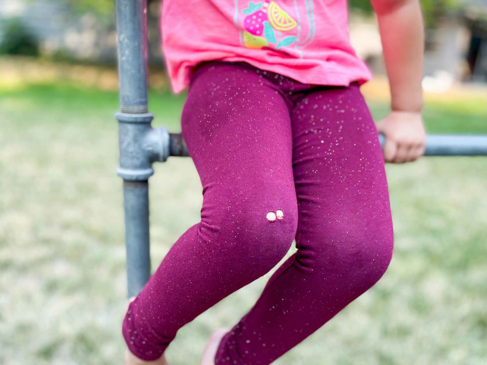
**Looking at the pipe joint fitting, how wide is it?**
58 mm

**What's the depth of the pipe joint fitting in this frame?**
840 mm

